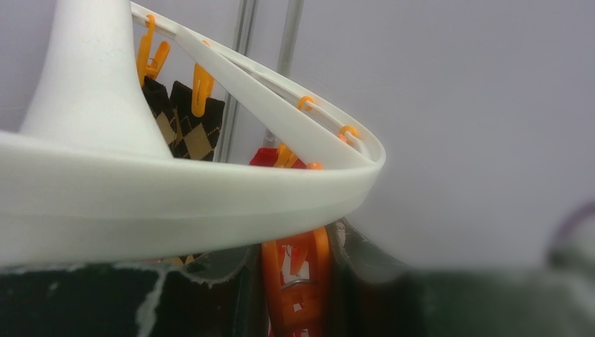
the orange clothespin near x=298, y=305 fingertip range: 54 mm.
